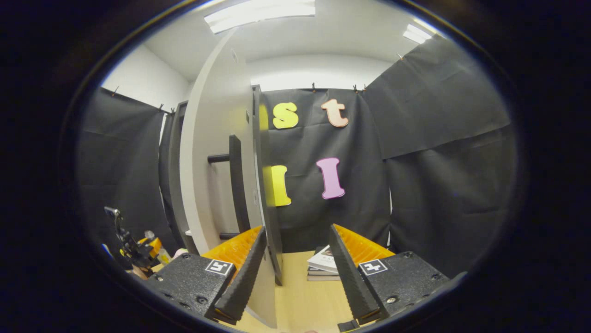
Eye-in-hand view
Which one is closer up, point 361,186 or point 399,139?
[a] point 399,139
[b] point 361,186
a
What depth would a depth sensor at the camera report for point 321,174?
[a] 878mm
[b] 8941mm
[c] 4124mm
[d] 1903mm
a
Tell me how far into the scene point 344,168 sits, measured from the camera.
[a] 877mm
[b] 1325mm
a
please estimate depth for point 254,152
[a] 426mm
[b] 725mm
a
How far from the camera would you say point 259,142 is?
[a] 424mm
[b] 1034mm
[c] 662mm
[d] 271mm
a
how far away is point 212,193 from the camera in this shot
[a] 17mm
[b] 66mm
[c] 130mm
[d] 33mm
c
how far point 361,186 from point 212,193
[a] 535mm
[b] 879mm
b
